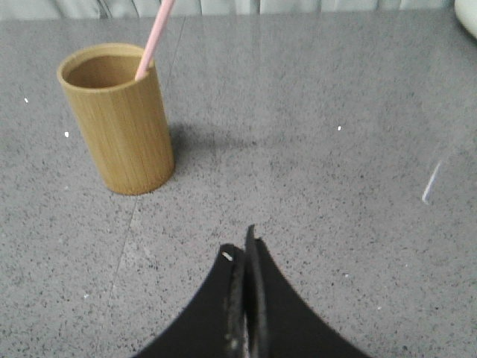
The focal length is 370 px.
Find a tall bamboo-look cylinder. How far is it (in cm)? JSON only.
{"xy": [118, 118], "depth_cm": 31.2}
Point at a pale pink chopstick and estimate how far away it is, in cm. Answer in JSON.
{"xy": [156, 38], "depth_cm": 28.6}
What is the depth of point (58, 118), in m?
0.484
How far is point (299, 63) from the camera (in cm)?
55.8
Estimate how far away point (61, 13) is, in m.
0.697
